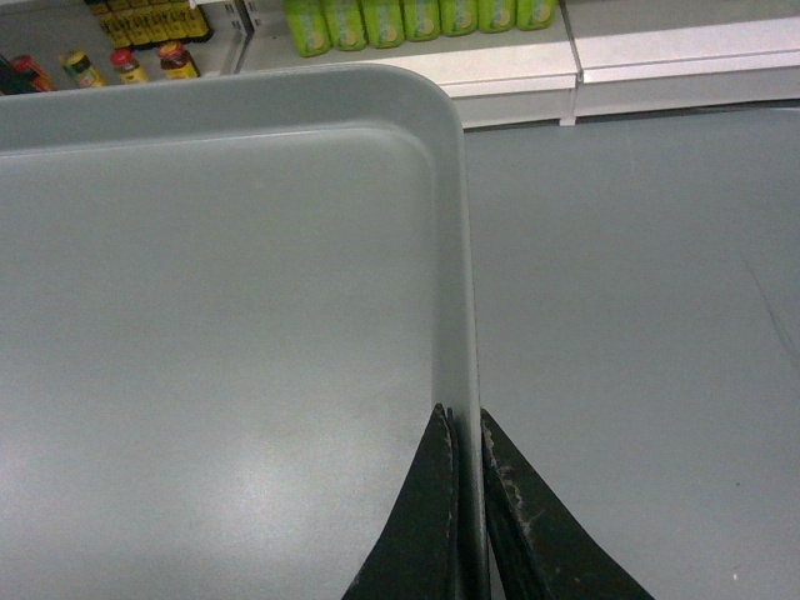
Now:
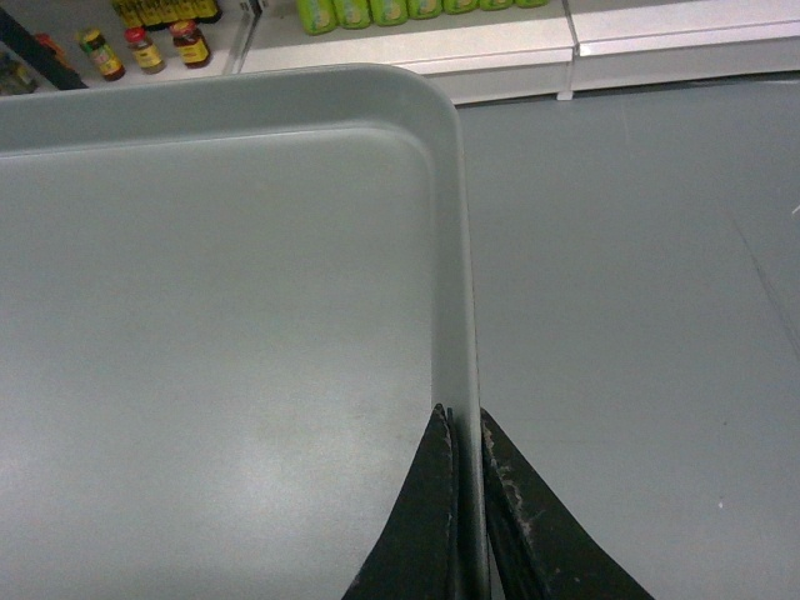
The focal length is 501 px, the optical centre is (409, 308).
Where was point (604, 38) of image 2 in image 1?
[609, 64]
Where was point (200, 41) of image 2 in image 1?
[189, 64]
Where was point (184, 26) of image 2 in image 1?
[172, 49]
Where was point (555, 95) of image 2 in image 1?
[558, 121]
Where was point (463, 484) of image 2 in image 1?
on the gripper
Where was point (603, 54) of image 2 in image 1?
[607, 81]
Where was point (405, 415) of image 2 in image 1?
moved
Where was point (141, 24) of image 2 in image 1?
[129, 43]
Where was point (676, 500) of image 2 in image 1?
[689, 571]
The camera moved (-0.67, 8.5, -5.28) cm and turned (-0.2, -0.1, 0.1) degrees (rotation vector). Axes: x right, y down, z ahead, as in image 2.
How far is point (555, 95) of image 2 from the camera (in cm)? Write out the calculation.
Match in image 1: (558, 121)
Lens distortion: small
Corrected for the turn = (558, 121) rotated by (0.2, 0.1, -0.1) degrees = (559, 119)
Parallax in y = 119 − 95 = 24 px
Pixels from centre = 119 − 308 = -189 px
Depth = (focal length × move down − pixels from centre × move ahead) / parallax = (501 × 8.5 − (-189) × (-5.28)) / 24 = (4258.5 − 997.92) / 24 = 3260.58 / 24 = 135.9 cm
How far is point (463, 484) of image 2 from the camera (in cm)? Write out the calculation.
Match in image 1: it moves with the camera, so can't triangulate
Estimated depth ≈ 8.7 cm
